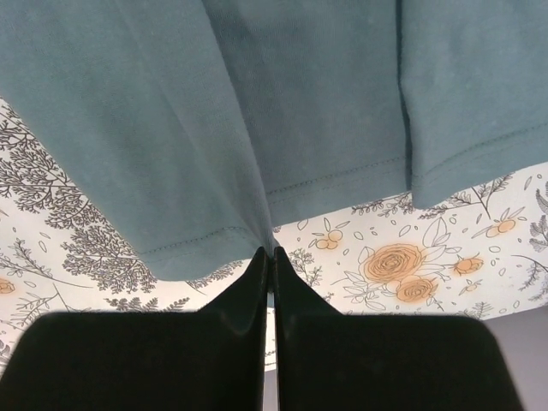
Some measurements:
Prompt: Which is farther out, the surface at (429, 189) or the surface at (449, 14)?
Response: The surface at (429, 189)

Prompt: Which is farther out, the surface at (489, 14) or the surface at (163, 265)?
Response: The surface at (163, 265)

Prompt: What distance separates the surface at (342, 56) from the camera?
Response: Around 12.8 cm

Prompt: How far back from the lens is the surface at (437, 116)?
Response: Around 14.5 cm

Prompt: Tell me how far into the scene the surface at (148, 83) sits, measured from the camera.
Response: Around 12.6 cm

